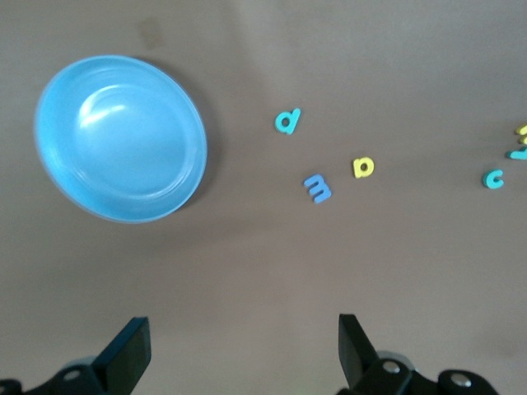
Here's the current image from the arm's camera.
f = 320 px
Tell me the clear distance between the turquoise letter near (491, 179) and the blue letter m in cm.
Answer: approx. 20 centimetres
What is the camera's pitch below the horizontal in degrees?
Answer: approx. 70°
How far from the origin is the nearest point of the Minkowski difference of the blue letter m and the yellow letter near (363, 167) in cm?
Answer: approx. 4 centimetres
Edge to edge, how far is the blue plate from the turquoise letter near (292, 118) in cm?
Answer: approx. 9 centimetres
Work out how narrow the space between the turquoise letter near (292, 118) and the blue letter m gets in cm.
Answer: approx. 6 centimetres
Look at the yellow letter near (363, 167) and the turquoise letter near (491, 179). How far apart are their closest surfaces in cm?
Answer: approx. 15 centimetres
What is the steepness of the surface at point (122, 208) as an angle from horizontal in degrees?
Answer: approx. 34°
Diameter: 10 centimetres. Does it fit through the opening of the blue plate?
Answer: yes
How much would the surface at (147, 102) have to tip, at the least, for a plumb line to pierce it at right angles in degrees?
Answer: approx. 3°
